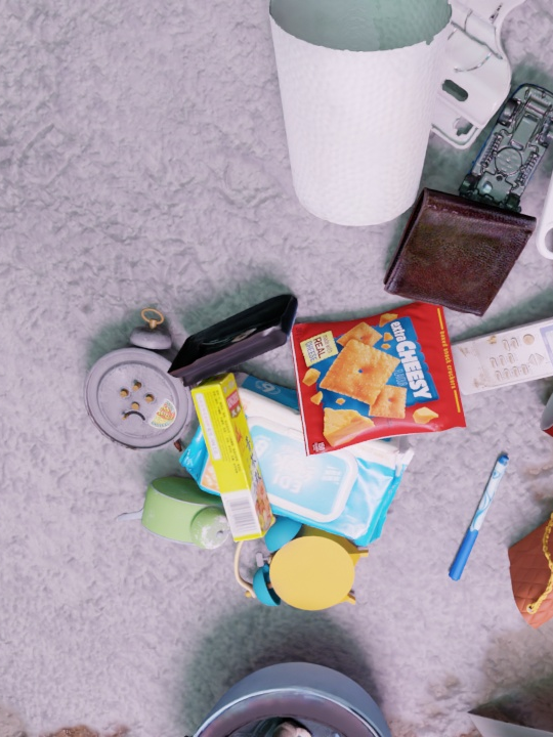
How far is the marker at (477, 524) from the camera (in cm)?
92.3
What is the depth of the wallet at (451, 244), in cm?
80.9
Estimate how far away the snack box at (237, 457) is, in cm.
84.4
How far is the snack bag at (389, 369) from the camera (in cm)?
84.9
